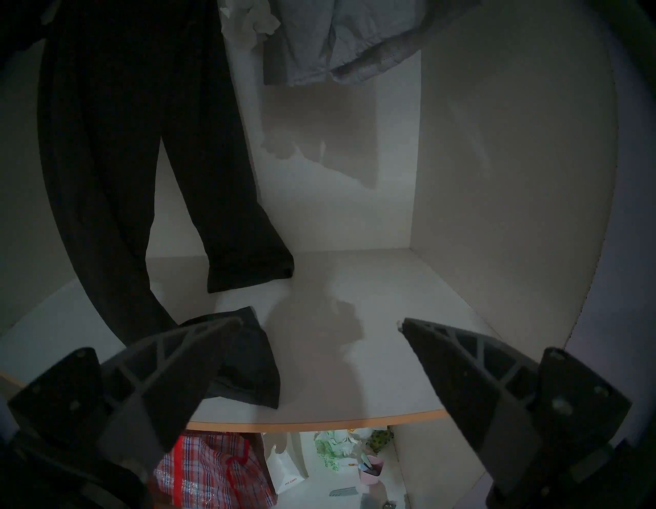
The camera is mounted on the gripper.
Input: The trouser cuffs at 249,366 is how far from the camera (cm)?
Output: Around 32.0cm
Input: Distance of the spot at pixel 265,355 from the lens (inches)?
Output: Around 13.4in
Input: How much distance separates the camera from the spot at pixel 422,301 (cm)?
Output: Around 46.9cm
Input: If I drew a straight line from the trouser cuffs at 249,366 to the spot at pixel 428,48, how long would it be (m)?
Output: Around 0.734m
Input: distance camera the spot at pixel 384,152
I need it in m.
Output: Around 0.632m
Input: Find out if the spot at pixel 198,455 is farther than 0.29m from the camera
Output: Yes
